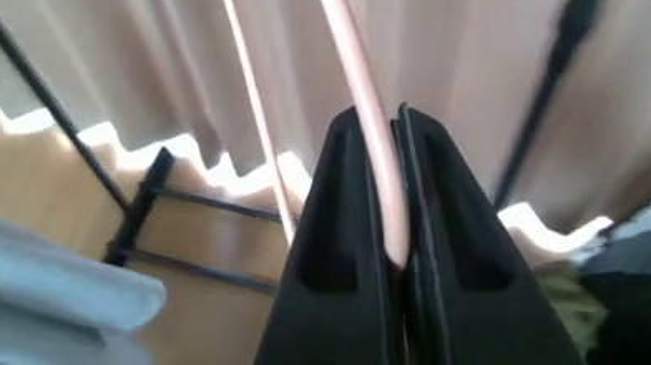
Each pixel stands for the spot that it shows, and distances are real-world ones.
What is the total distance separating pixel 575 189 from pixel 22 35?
3.705ft

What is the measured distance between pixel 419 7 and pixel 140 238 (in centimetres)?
78.4

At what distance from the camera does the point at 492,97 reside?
0.923 metres

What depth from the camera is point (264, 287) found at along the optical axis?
1135 mm

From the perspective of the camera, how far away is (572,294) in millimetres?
663

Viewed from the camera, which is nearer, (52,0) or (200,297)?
(52,0)

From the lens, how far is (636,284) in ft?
3.435

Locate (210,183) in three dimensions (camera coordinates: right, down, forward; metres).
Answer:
(-0.262, 0.001, 1.249)

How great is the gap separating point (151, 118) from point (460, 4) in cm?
65.9

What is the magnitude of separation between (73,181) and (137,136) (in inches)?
8.64

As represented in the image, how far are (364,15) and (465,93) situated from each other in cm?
24.3

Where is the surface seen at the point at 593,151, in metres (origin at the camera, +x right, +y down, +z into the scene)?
(0.514, -0.059, 1.019)

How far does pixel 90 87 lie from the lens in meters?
1.036

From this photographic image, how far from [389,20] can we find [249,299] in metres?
0.630

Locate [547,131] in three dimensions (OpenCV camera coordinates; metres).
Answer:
(0.410, -0.094, 0.984)

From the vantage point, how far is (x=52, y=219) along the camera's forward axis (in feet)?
4.034

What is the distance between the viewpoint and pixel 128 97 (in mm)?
1041

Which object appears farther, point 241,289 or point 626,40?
point 241,289

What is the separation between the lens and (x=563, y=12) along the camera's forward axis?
0.726 meters

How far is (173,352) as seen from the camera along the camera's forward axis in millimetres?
1090

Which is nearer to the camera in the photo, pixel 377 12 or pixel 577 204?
pixel 377 12
